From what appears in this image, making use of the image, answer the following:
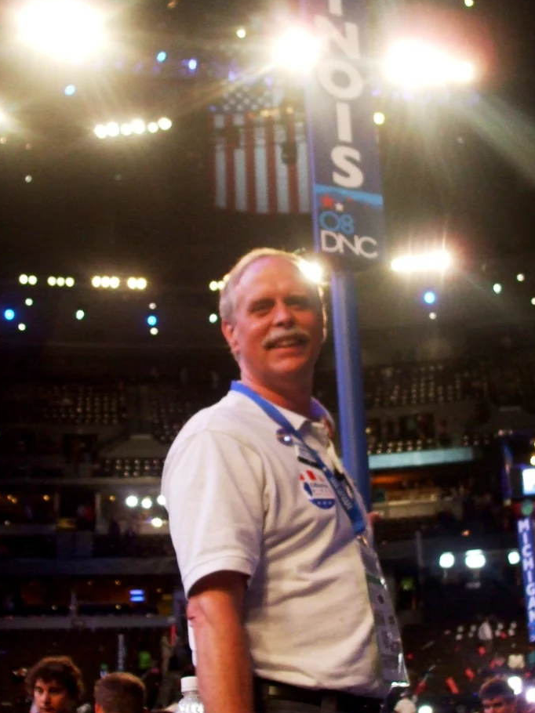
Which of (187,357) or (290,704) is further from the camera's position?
(187,357)

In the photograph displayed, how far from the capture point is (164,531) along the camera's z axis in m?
34.7

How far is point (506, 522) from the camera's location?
30.8m

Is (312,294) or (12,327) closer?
(312,294)

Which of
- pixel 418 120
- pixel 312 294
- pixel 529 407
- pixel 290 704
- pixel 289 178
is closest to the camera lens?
pixel 290 704

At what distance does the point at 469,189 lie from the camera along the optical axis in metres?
30.7

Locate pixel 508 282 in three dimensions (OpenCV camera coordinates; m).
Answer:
(9.62, -2.96, 37.46)

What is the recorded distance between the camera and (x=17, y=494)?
116 ft

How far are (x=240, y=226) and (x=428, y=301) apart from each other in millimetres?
9346

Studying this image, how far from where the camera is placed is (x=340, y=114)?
4.33 metres

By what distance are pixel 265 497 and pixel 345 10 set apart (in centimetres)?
339

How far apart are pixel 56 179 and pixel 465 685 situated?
19471 millimetres

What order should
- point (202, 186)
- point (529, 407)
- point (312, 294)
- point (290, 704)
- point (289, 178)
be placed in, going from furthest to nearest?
point (529, 407) → point (202, 186) → point (289, 178) → point (312, 294) → point (290, 704)

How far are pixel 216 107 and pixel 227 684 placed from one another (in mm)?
20935

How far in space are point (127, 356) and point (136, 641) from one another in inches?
492

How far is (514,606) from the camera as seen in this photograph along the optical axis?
2728cm

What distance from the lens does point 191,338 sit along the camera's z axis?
37784 mm

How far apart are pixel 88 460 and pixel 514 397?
1613 cm

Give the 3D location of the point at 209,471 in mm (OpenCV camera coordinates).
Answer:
(-110, 216, 1786)

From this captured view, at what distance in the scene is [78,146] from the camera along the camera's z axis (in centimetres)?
2837

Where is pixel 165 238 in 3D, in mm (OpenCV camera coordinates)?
(-3752, -4365, 34937)

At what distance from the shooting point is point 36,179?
3046cm

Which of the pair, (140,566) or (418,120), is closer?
(418,120)
